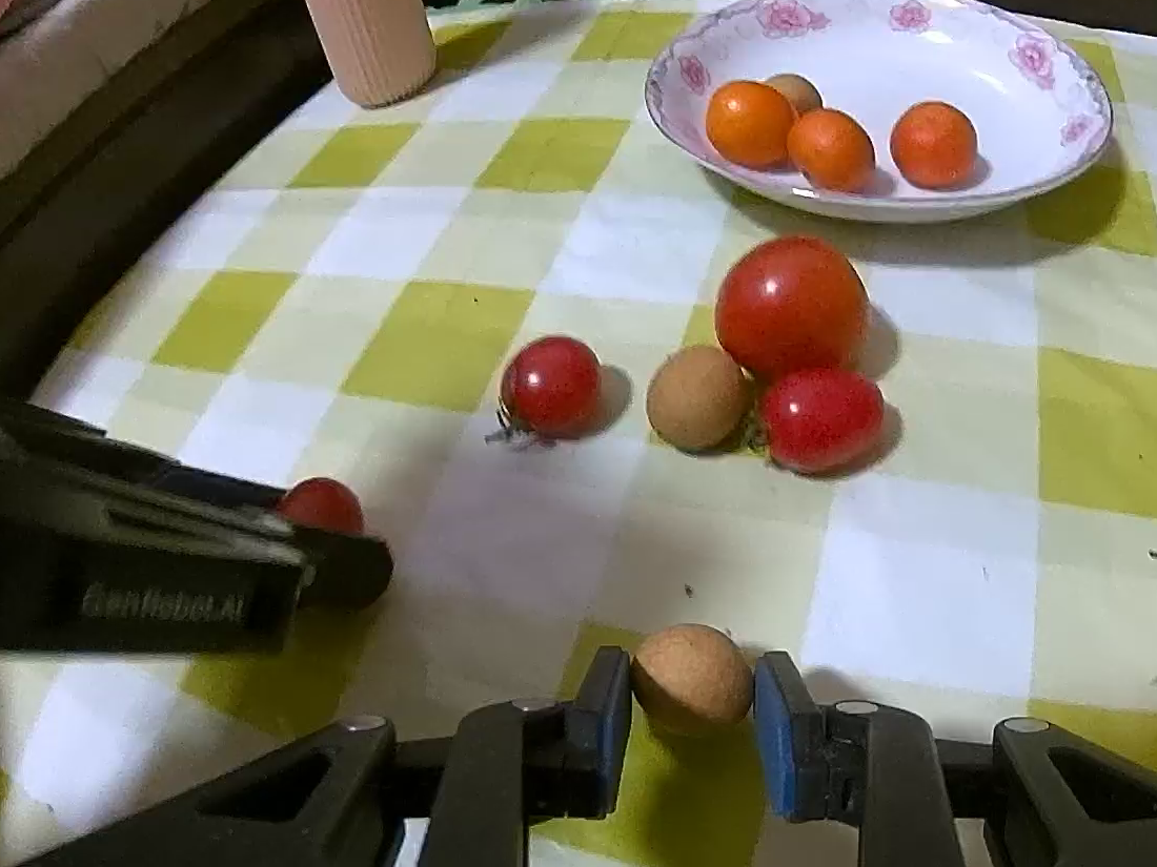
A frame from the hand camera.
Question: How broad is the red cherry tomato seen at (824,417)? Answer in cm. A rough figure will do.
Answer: About 3 centimeters across.

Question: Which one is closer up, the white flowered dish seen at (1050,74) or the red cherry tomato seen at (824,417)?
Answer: the red cherry tomato

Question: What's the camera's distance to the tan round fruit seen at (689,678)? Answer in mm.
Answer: Around 139 millimeters.

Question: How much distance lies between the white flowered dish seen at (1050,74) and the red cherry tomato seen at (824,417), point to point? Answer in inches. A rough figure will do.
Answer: I get 8 inches.

